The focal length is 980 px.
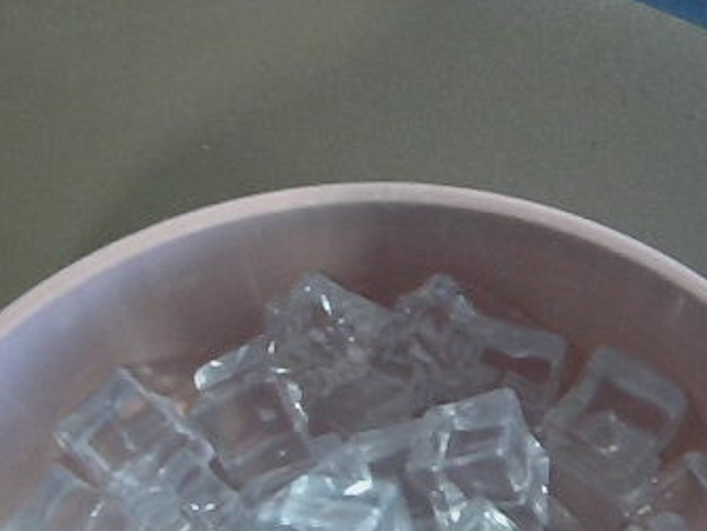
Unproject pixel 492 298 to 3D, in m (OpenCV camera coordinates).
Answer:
(0.031, 0.007, 0.213)

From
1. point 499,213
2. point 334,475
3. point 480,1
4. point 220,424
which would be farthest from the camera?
point 480,1

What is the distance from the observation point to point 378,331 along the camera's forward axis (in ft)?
0.700

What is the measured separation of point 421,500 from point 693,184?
0.121 metres

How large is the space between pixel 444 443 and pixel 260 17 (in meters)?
0.131

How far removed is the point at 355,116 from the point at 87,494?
11.9 centimetres

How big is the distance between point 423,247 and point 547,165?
0.281 ft

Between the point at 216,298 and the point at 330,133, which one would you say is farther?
the point at 330,133

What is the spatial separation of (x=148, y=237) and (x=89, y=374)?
0.054 meters

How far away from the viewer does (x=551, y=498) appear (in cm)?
20.9

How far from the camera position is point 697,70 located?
10.32 inches

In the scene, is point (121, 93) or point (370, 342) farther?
point (121, 93)

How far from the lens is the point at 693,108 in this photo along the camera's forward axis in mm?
262

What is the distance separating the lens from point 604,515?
0.677ft

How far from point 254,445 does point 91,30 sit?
12.7cm

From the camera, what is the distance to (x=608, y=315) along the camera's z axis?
0.195 metres

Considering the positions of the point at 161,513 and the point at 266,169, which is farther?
the point at 266,169

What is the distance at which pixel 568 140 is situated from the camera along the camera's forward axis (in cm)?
26.3

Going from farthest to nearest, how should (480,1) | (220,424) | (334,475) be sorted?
(480,1) > (220,424) > (334,475)

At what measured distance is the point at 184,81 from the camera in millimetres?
271

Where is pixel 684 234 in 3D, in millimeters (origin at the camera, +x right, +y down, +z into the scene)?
(90, -8, 260)

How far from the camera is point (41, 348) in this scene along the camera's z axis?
18.2cm

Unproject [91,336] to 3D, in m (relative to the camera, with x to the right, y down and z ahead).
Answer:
(-0.050, 0.014, 0.193)
